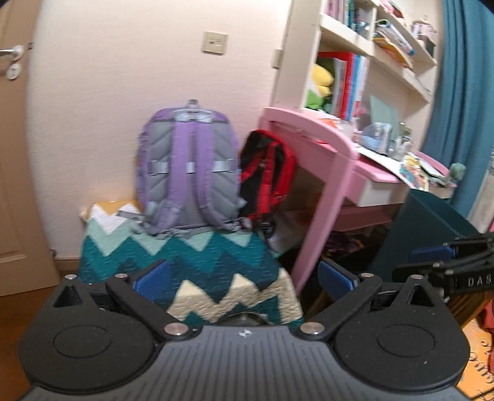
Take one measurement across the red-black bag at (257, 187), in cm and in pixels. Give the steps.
Actual size ≈ 30.9 cm
Opposite edges: (246, 217), (278, 137)
Apparent size = √((278 - 246)² + (217 - 137)²) = 86 px
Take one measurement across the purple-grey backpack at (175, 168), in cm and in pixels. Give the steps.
Actual size ≈ 36.7 cm
Opposite edges: (137, 170), (238, 166)
Apparent size = √((238 - 137)² + (170 - 166)²) = 101 px
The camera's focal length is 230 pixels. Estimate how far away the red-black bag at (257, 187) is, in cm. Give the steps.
Depth = focal length × actual size / apparent size = 230 × 30.9 / 86 = 82.6 cm
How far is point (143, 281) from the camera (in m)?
0.104
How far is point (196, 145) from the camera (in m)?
0.750
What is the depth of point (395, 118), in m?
1.113
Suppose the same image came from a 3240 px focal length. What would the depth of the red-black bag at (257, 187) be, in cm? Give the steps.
Depth = focal length × actual size / apparent size = 3240 × 30.9 / 86 = 1164.1 cm
